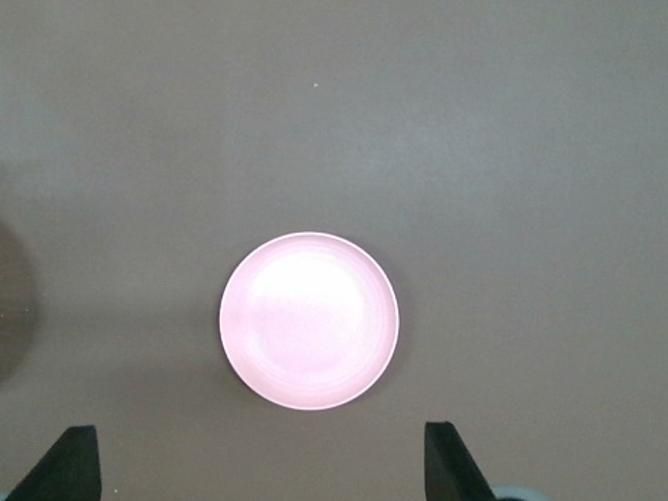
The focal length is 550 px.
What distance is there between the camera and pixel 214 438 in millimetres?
641

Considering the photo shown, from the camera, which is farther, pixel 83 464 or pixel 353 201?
pixel 353 201

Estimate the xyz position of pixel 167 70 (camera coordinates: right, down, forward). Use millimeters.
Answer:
(-190, -205, 613)

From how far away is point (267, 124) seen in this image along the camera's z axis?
0.618 meters

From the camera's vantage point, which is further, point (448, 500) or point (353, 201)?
point (353, 201)

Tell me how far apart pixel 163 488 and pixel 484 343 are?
411 mm

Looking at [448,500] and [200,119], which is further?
[200,119]

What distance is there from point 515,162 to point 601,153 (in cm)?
9.5

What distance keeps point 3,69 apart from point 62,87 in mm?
74

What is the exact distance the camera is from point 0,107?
0.613 meters

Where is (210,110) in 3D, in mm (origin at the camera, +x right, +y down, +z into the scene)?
(-141, -159, 617)

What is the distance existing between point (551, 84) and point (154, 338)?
533mm

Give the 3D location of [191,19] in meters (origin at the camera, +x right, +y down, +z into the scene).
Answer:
(-0.161, -0.263, 0.610)

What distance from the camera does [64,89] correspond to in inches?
24.12

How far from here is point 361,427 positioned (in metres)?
0.642

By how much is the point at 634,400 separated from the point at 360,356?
0.313m

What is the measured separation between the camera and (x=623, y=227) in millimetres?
632

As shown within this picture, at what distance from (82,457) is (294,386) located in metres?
0.500

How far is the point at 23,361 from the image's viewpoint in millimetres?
633

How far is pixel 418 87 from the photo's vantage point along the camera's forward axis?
61.8 cm

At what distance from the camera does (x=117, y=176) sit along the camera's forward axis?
0.620 meters
